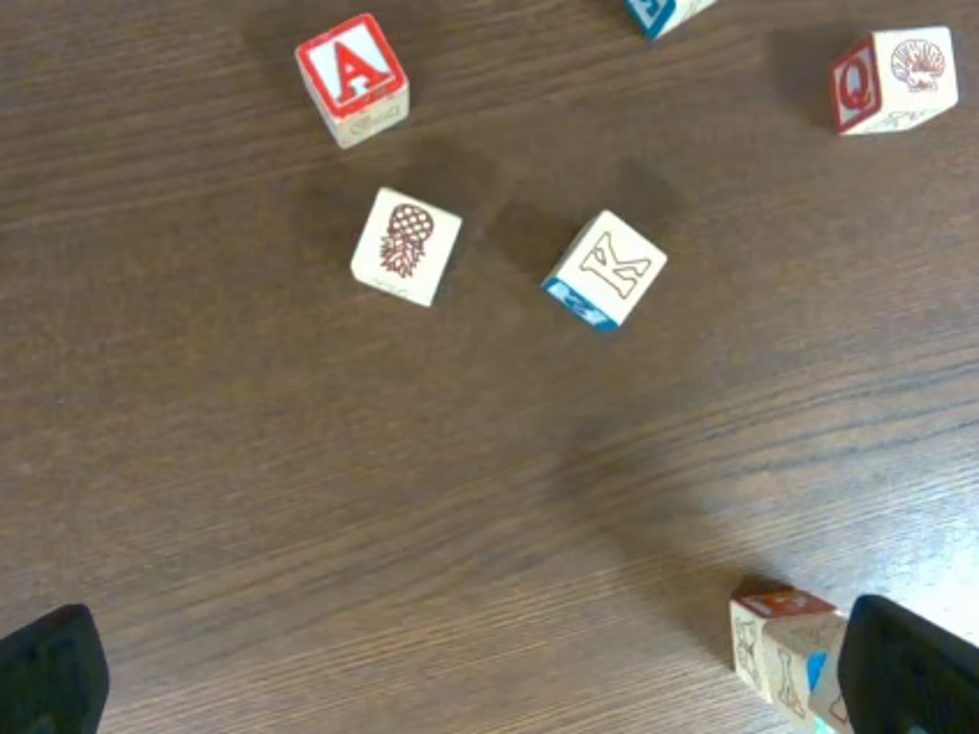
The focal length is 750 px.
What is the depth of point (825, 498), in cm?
30.3
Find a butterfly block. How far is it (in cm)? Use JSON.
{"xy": [350, 70], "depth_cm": 26.3}
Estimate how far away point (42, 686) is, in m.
0.082
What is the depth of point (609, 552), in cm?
29.4
